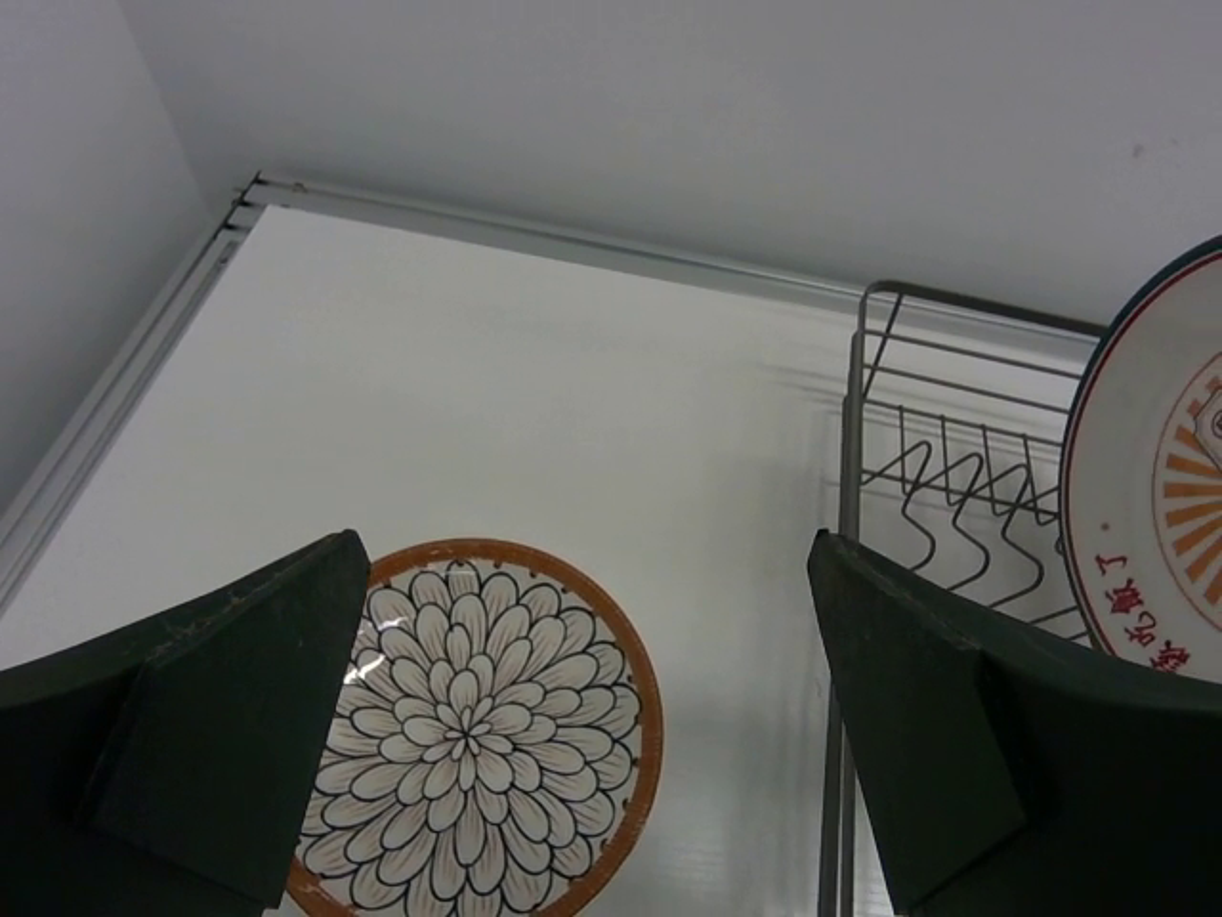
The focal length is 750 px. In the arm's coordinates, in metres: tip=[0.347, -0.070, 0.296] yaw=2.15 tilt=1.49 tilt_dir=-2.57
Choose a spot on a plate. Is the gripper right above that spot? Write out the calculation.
Plate: pixel (485, 784)
Where the gripper would land: (530, 819)
Gap right in the image ≈ -0.024 m
Gap up in the image ≈ 0.016 m
Image right, in the arm's axes = (cos(yaw), sin(yaw)) = (cos(2.15), sin(2.15)) = (-0.547, 0.837)
Image up, in the arm's axes = (-sin(yaw), cos(yaw)) = (-0.837, -0.547)
Move = gap right * image right + gap up * image up = -0.024 * (-0.547, 0.837) + 0.016 * (-0.837, -0.547) = (0.000, -0.029) m
New position = tip + move = (0.347, -0.070) + (0.000, -0.029) = (0.347, -0.099) m
Distance to move = sqrt(0.000^2 + (-0.029)^2) = 0.029 m
Lined up (within 0.02 m)? 0.029 >= 0.02, so no
